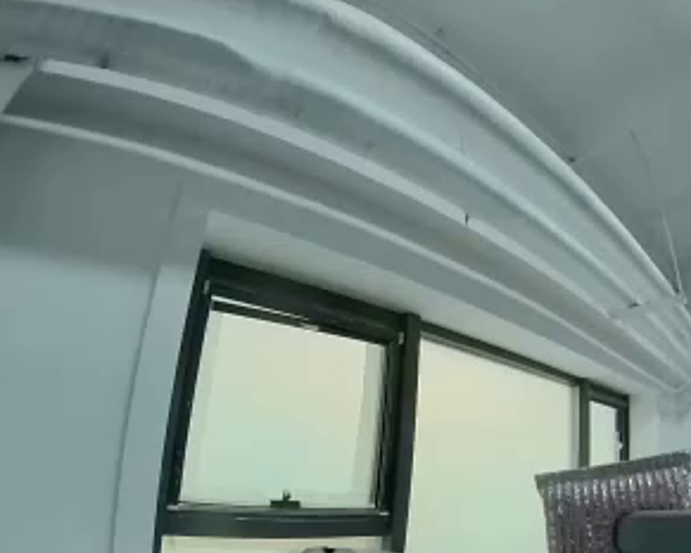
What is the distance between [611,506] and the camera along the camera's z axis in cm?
14.0

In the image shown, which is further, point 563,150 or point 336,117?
point 563,150

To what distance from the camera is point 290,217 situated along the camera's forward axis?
1.118 meters

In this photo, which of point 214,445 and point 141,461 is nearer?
point 141,461

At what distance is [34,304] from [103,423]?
332mm

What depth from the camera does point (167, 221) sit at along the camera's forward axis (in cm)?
92.0

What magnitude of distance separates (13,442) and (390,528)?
127.3 centimetres

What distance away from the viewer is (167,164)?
98.3 cm

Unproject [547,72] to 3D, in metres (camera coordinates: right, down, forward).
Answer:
(1.050, -1.131, 1.758)

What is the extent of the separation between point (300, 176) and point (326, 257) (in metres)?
0.279

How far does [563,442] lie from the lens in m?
2.016

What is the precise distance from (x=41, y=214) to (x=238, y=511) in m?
1.057

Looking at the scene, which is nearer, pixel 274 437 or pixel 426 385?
pixel 274 437

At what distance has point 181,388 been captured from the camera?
101.2 centimetres

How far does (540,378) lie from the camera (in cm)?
207.5

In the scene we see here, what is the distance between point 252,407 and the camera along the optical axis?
1174mm

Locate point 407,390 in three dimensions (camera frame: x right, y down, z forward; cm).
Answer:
(25.9, 45.8, 139.9)

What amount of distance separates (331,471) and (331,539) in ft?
0.875

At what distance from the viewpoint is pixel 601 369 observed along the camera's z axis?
6.577 feet

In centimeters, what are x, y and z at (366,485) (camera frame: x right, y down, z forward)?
(9.6, 82.9, 126.0)

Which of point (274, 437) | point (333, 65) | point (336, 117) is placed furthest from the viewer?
point (274, 437)

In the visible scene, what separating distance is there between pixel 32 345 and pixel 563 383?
9.120 ft

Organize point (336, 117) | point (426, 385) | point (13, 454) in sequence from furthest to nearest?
point (426, 385) → point (336, 117) → point (13, 454)
